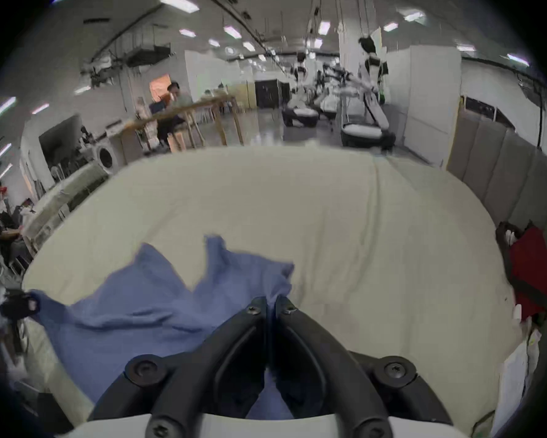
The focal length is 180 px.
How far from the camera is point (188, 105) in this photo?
1284 millimetres

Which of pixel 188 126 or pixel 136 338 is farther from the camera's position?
pixel 188 126

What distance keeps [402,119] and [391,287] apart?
3177 millimetres

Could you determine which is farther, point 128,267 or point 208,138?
point 208,138

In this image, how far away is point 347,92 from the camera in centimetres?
259.6

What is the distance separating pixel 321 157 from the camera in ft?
2.082

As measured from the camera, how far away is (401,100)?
6.311 feet

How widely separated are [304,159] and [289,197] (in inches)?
10.45

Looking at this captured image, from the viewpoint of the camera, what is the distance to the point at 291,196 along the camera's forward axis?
0.428 metres

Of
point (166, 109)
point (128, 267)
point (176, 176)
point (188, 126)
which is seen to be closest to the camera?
point (128, 267)

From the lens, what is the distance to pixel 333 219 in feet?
1.152

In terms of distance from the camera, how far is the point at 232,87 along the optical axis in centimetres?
574.4

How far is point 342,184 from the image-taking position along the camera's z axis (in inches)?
18.31

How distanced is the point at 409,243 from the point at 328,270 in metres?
0.192

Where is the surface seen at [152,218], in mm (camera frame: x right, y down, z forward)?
(-324, -3, 399)

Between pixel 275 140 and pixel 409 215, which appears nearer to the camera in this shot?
pixel 409 215

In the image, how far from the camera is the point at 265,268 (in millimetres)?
264

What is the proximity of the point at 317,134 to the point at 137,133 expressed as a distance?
2.985 meters

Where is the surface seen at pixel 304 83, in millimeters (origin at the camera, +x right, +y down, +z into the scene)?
(571, -2475, 2558)

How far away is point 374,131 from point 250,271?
2.209 meters

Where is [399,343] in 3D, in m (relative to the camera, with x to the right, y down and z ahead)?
(0.172, 0.165, 0.155)

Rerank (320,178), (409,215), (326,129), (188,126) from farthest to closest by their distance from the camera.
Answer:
(326,129) > (188,126) > (320,178) > (409,215)

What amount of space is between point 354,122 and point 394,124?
1183 millimetres
